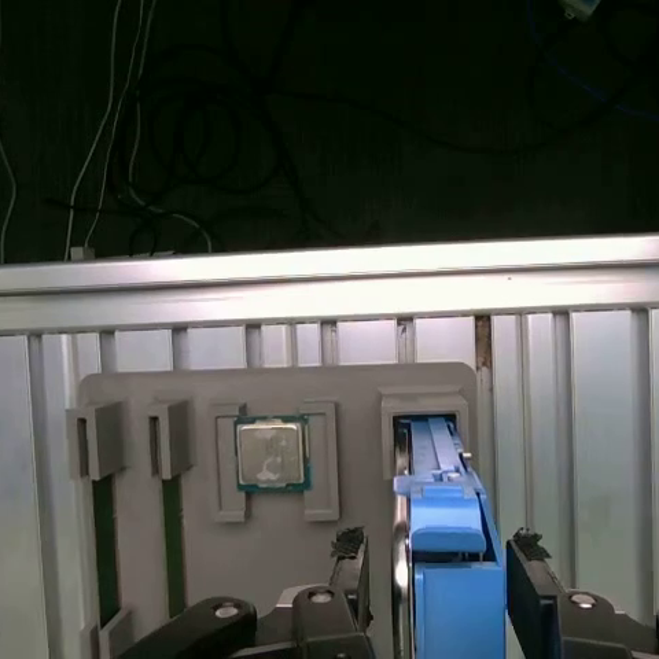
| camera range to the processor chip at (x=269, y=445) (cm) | 26.6 |
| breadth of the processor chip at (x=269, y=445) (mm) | 34 |
